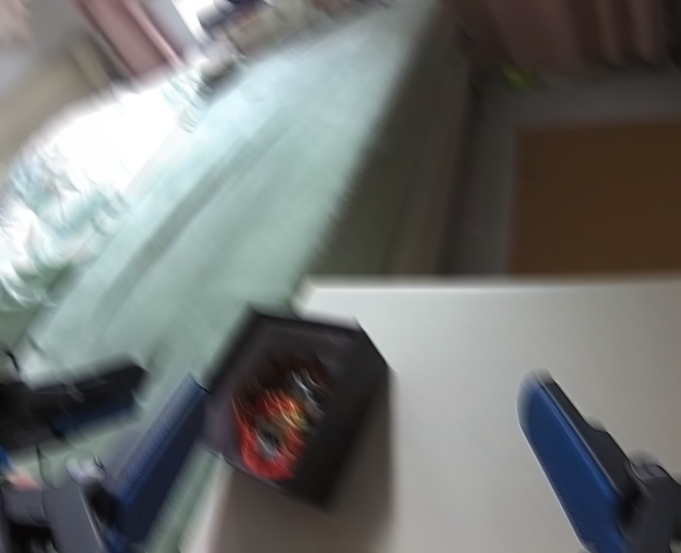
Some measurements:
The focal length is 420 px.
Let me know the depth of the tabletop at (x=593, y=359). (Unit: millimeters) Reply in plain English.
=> That's 225 millimetres.
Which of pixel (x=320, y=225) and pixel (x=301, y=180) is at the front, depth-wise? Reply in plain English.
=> The nearer one is pixel (x=320, y=225).
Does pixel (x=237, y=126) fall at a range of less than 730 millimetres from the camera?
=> no
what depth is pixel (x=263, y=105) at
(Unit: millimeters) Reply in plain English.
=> Estimated at 963 millimetres.
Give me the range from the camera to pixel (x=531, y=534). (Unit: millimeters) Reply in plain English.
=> Estimated at 176 millimetres.
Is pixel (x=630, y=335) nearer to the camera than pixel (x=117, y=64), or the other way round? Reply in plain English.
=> Pixel (x=630, y=335) is closer to the camera.
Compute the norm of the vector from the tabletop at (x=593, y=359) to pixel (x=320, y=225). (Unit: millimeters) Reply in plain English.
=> That's roughly 336 millimetres.
